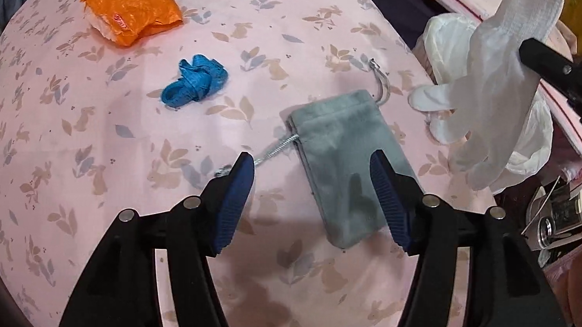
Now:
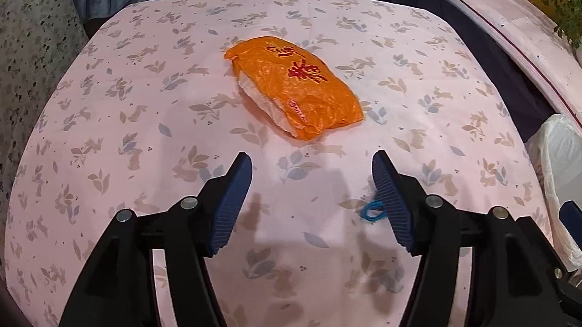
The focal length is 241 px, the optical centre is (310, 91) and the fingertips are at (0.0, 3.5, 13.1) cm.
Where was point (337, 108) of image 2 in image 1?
[151, 12]
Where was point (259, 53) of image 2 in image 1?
out of view
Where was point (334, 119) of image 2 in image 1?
[147, 21]
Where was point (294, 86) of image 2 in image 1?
[119, 2]
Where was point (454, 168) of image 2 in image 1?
[285, 53]
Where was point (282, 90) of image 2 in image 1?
[110, 8]
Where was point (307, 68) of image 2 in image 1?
out of view
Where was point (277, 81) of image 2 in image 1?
[107, 2]
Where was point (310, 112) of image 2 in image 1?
[130, 21]
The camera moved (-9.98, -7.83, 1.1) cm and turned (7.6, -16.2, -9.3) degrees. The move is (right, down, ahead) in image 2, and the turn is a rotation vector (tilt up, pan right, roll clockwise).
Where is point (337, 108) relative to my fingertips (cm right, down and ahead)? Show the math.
Same point in image 1: (151, 12)
Lens distortion: too large to triangulate
Depth by eye ~ 20.5 cm
Right of the camera = (x - centre x) * depth / focal length = (337 - 310) * 20.5 / 241 = 2.3 cm
Down from the camera = (y - centre y) * depth / focal length = (108 - 91) * 20.5 / 241 = 1.4 cm
Offset = (right, down, depth) - fingertips = (2.3, 1.4, 20.5) - (0.0, 3.5, 13.1) = (2.3, -2.1, 7.4) cm
Between the fingers? no
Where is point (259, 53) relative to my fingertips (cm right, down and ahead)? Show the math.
Same point in image 1: out of view, so can't triangulate
Depth by eye ~ 21.8 cm
Right of the camera = (x - centre x) * depth / focal length = (259 - 310) * 21.8 / 241 = -4.6 cm
Down from the camera = (y - centre y) * depth / focal length = (53 - 91) * 21.8 / 241 = -3.4 cm
Offset = (right, down, depth) - fingertips = (-4.6, -3.4, 21.8) - (0.0, 3.5, 13.1) = (-4.6, -6.9, 8.7) cm
Between the fingers? no
